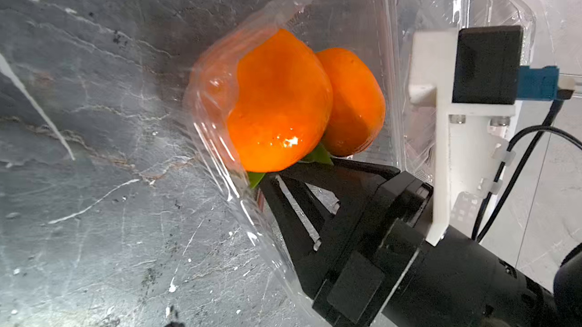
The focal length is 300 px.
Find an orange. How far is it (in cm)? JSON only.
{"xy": [280, 113], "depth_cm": 12.3}
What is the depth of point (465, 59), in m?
0.126
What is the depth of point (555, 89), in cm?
12.2
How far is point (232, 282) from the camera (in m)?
0.198
